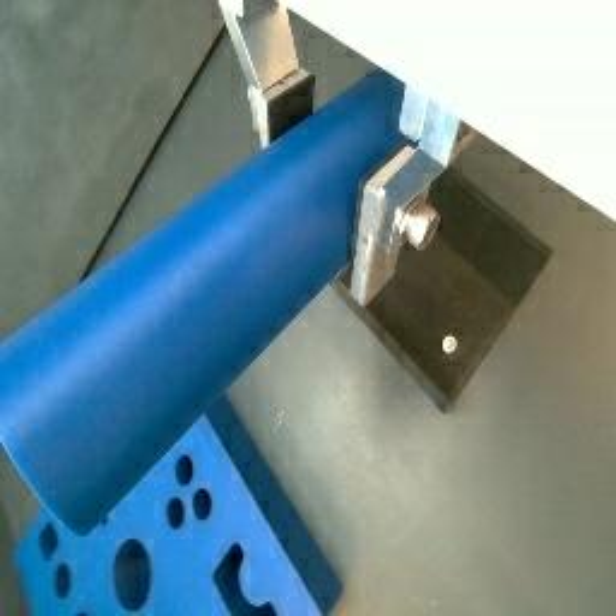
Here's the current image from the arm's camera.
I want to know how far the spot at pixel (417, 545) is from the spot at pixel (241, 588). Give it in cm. 14
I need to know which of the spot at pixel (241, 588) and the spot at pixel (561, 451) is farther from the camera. spot at pixel (241, 588)
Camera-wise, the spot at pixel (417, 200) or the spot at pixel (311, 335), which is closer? spot at pixel (417, 200)
